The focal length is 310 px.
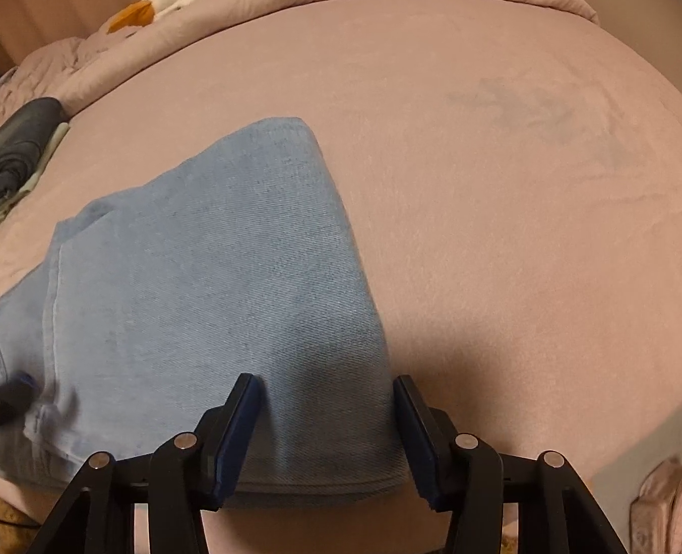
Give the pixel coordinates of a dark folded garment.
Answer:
[14, 154]

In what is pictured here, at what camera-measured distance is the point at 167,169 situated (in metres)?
0.209

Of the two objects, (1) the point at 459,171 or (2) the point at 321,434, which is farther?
(1) the point at 459,171

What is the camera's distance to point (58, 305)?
14.7cm

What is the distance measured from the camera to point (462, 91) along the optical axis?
0.653 ft

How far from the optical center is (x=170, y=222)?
0.150 metres

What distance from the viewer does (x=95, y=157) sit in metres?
0.268

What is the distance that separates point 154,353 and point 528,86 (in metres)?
0.332

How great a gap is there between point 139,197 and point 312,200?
116mm

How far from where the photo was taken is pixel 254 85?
249 mm

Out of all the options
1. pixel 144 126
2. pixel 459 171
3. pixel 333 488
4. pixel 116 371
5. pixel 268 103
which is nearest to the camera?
pixel 333 488

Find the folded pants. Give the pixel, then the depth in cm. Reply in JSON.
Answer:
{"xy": [226, 280], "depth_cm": 13.3}

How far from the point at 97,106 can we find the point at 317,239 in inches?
23.90

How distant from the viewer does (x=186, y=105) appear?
0.262 meters

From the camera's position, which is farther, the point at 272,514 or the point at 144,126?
the point at 144,126

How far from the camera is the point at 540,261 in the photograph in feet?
0.420

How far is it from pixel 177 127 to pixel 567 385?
341 millimetres

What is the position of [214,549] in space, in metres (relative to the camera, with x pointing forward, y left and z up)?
(0.088, 0.054, -0.118)

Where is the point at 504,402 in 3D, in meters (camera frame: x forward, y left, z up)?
(0.103, -0.065, -0.048)
